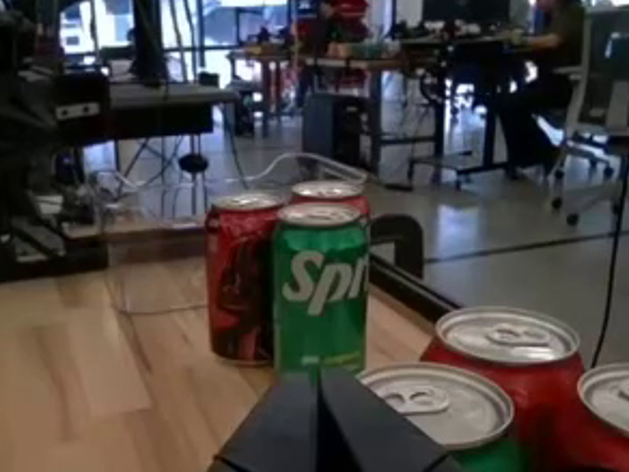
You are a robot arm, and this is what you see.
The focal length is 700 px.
The camera is separated from pixel (255, 292) by 0.51 metres.
Measured in 3D, the distance from pixel (619, 352) to pixel (216, 46) is 3.55 metres.
Pixel (216, 46) is at a depth of 5.10 metres.
The distance between the lens and pixel (453, 248) is 3.67 metres.
The real-world distance between pixel (255, 292) and pixel (558, 72) is approximately 4.32 metres.
In this image, the depth of pixel (558, 72) is roughly 4.44 metres.
Seen from the camera, pixel (619, 352) lies at a depth of 2.59 metres.
In the depth comparison of pixel (89, 341) and pixel (464, 31), the closer one is pixel (89, 341).
